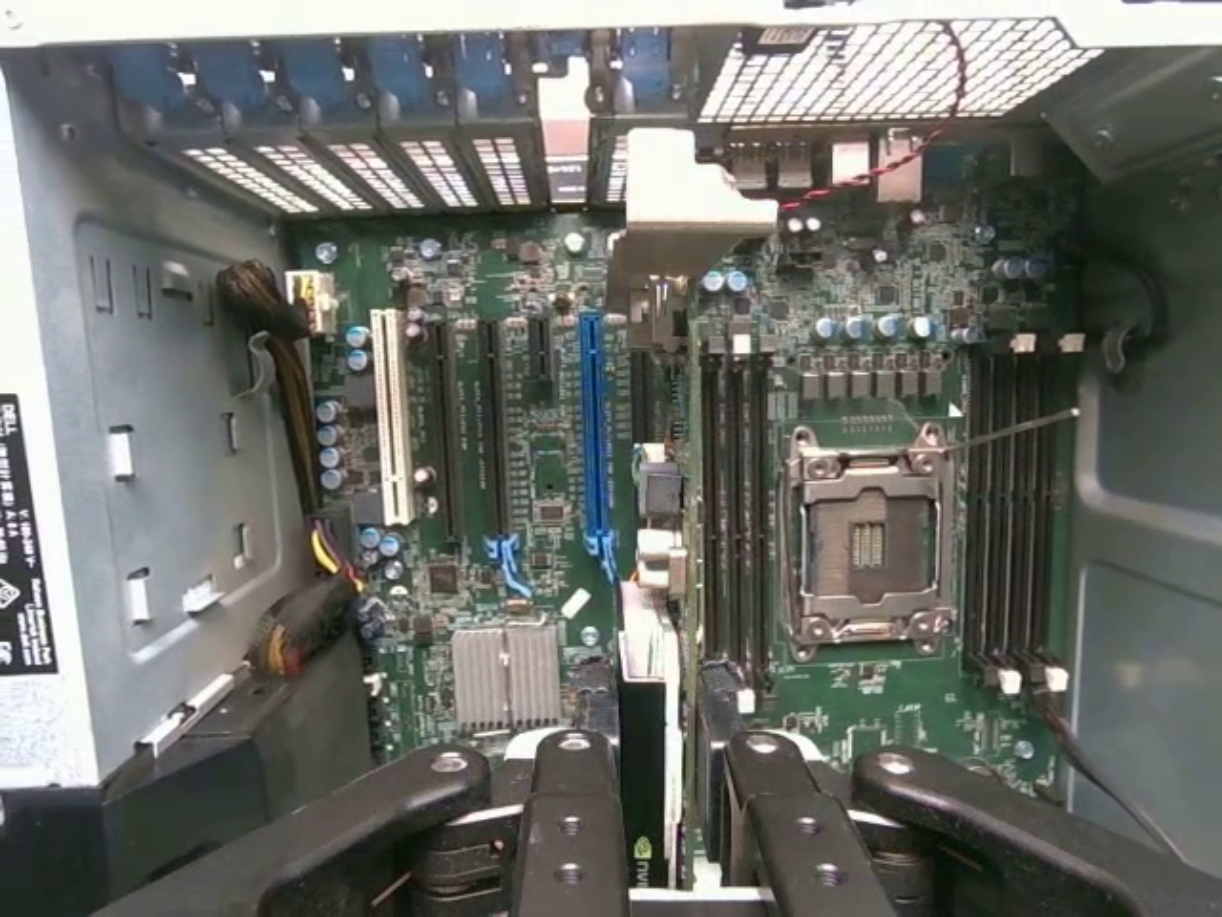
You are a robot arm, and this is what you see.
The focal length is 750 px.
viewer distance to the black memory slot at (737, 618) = 32 centimetres
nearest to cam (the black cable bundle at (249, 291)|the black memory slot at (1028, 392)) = the black cable bundle
